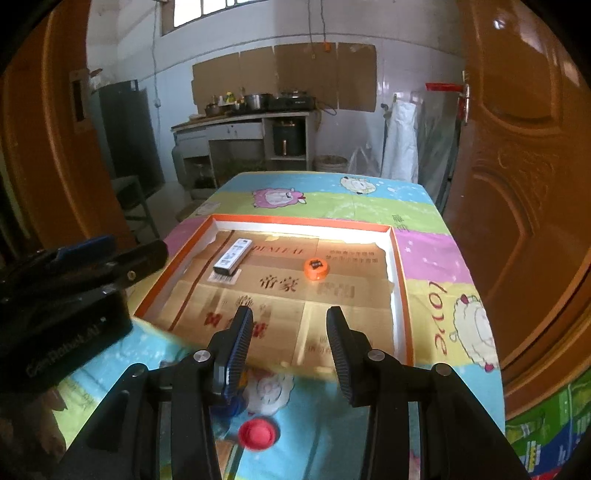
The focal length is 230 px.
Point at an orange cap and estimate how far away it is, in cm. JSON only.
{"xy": [316, 268], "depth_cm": 27.8}
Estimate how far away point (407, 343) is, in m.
0.184
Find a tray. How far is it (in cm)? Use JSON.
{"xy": [401, 292], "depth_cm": 23.5}
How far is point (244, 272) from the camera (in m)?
0.298
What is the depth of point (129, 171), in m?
1.991
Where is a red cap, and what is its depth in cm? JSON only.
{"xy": [258, 433], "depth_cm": 14.6}
